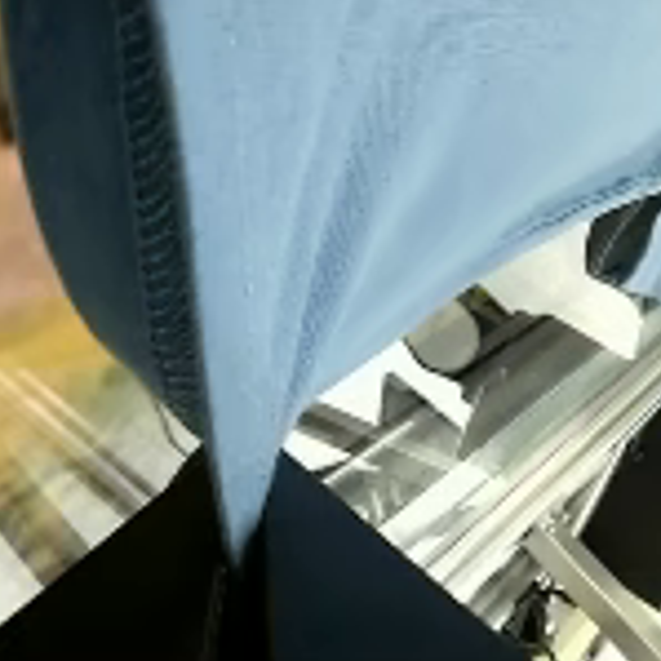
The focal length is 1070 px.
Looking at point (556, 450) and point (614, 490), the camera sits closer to point (556, 450).
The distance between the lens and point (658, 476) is 73.9 centimetres.
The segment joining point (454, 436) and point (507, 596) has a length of 31.3 centimetres.
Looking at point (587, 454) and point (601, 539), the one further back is point (601, 539).
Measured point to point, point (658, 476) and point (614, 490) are 3.3 centimetres apart.
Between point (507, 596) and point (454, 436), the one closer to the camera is point (454, 436).
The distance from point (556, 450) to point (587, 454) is 3.7 centimetres.
